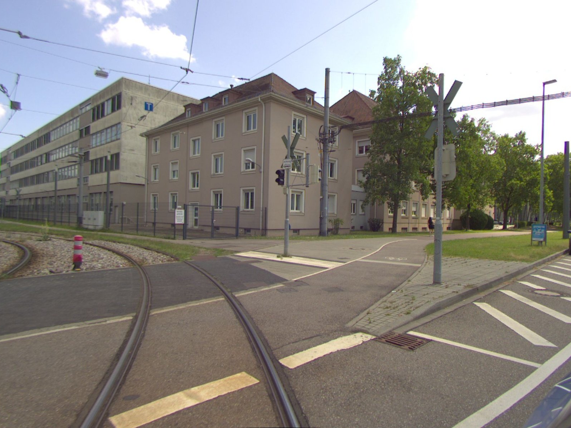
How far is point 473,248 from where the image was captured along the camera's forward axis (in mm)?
16126

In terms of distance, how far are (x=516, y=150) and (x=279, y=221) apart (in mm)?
50795

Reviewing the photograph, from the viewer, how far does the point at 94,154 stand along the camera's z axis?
5066cm

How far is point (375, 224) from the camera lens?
38264mm

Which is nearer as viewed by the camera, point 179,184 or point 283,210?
point 283,210

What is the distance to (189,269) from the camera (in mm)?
9276

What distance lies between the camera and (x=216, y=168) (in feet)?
108

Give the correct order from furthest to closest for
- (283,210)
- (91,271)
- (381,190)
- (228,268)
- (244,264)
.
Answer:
1. (381,190)
2. (283,210)
3. (244,264)
4. (228,268)
5. (91,271)

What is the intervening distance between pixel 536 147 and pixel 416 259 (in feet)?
199

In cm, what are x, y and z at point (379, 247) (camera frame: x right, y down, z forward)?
(436, 150, 1645)

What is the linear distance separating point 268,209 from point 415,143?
13.5 m

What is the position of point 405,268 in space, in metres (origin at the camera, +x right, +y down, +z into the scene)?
(3.39, 1.48, 10.08)

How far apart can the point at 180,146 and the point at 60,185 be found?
4010 centimetres

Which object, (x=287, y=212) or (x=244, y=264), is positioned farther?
(x=287, y=212)

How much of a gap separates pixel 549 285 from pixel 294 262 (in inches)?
251

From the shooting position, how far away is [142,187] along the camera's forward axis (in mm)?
46610

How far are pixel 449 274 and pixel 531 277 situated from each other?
236 centimetres

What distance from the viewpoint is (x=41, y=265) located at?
9247 millimetres

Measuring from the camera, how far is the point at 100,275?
7992mm

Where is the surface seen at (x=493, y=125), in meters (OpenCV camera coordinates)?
(27.76, -11.45, 47.45)

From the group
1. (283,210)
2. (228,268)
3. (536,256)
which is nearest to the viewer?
(228,268)

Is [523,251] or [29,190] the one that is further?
[29,190]

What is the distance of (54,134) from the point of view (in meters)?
66.5
